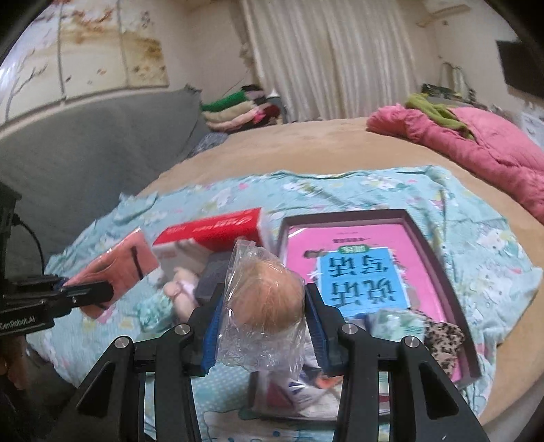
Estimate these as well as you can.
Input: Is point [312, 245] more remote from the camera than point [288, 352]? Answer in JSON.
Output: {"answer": true}
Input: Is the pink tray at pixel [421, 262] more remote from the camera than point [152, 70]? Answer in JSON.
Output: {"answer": false}
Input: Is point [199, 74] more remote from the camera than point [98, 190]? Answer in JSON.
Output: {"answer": true}
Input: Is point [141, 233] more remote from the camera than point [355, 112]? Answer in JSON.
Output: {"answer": false}
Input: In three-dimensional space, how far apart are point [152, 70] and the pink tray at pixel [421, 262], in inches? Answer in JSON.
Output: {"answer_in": 81.9}
